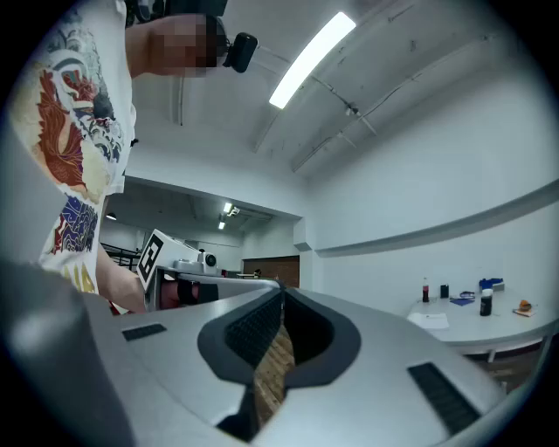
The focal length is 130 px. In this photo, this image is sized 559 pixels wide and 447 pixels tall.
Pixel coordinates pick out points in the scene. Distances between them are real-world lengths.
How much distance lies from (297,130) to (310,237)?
2.01m

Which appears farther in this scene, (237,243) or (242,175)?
(237,243)

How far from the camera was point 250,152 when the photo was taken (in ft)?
8.26

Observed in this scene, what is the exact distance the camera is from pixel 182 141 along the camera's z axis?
1903 millimetres

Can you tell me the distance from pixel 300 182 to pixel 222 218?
3447 mm

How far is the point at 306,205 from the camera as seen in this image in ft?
9.33

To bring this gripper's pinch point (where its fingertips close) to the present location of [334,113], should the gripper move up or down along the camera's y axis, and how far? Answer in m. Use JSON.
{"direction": "up", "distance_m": 1.768}

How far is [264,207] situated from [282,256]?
181.1cm

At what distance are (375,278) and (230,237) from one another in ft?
19.91

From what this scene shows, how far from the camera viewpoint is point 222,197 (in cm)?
210.7

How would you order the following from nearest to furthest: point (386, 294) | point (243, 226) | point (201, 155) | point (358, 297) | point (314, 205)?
point (386, 294), point (358, 297), point (201, 155), point (314, 205), point (243, 226)

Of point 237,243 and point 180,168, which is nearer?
point 180,168

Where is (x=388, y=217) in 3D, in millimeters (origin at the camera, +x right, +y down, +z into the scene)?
(1369, -72, 1416)

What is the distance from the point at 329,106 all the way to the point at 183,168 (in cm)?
255.3

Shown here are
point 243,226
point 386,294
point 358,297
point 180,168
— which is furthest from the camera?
point 243,226

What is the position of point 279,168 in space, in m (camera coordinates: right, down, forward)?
(-0.046, -1.197, 2.768)

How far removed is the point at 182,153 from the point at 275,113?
178.2 cm

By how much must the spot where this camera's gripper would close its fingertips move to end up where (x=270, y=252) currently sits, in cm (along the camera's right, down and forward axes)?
(-35.9, 94.3, 428.2)

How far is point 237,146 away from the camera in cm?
240.3

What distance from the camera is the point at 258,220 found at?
215.39 inches

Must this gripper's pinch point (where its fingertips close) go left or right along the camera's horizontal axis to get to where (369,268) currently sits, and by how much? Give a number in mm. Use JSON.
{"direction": "right", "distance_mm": 1258}

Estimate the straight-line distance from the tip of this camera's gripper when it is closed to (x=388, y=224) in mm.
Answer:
1877

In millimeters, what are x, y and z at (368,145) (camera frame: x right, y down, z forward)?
(1492, -1342, 1827)

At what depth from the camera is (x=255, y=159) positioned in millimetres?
2543

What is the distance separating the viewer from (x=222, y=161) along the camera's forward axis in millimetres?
2194

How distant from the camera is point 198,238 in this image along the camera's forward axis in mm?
5603

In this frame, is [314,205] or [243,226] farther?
[243,226]
